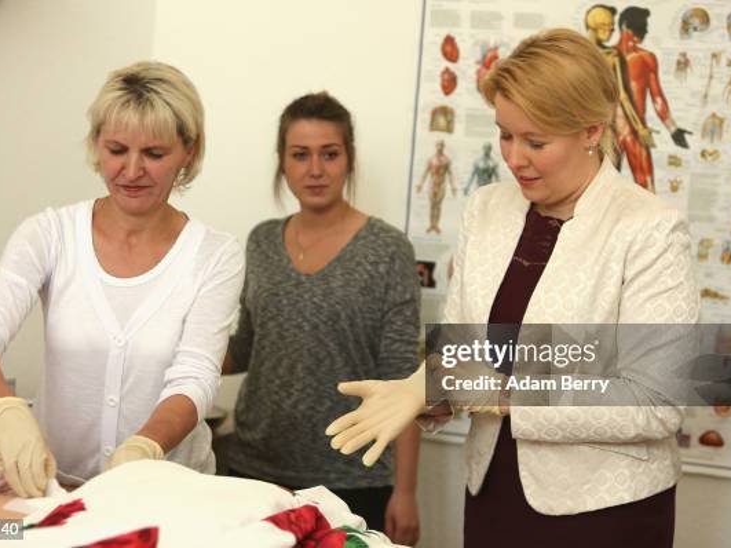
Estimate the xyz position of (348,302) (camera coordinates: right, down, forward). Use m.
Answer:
(-0.03, 0.06, 2.05)

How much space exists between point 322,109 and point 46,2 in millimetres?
740

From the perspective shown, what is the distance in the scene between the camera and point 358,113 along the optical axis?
2.64 m

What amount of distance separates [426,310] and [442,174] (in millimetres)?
357

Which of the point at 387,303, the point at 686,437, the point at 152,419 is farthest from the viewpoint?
the point at 686,437

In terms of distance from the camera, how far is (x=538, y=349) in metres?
1.53

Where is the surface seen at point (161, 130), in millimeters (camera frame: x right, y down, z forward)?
(-317, -224, 1553)

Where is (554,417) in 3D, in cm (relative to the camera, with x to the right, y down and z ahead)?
(28, 21, 147)

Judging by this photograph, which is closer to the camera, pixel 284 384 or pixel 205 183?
pixel 284 384

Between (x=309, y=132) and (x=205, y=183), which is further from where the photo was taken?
(x=205, y=183)

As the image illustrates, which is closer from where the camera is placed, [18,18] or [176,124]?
[176,124]

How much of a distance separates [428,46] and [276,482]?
46.5 inches

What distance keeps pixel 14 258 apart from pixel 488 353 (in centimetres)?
75

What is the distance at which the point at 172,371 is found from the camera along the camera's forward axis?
1.51 metres

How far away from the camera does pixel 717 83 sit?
95.2 inches

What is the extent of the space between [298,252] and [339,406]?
34 cm

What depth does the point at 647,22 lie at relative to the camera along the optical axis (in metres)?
2.44

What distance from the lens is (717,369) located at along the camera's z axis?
2453 millimetres

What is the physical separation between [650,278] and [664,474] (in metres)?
0.31

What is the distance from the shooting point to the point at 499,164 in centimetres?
255

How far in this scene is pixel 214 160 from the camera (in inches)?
109

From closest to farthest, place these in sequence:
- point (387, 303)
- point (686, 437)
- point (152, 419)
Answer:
point (152, 419) → point (387, 303) → point (686, 437)

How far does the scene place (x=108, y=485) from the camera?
1.15 meters
